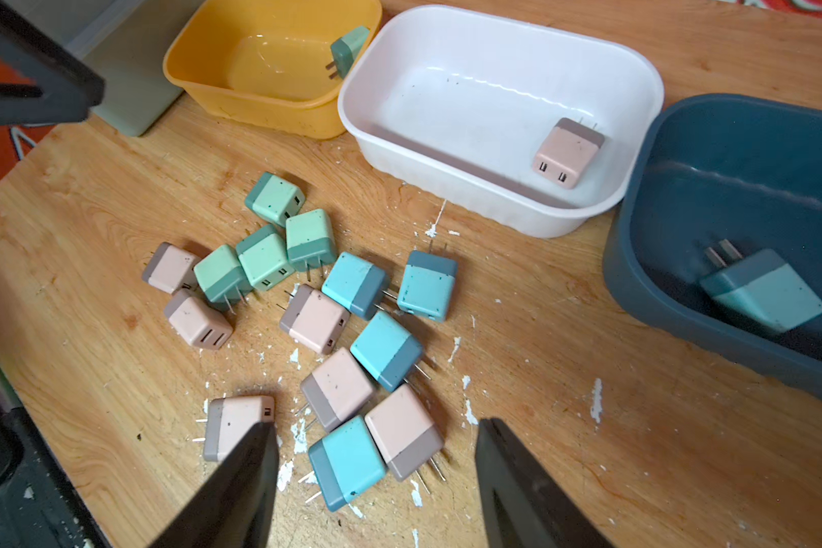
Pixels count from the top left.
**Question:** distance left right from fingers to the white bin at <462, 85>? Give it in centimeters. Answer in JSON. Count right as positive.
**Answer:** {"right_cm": 9.3}

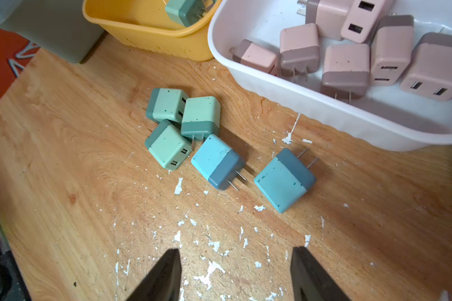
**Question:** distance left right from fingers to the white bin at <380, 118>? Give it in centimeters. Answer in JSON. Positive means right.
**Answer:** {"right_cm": 10.0}

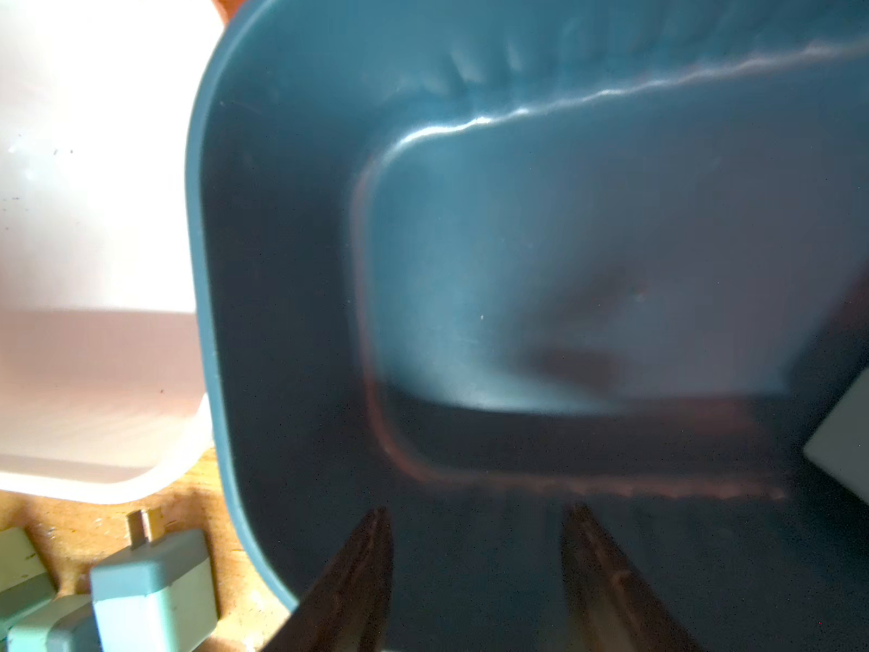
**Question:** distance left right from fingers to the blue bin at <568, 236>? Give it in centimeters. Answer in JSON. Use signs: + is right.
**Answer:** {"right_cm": 3.4}

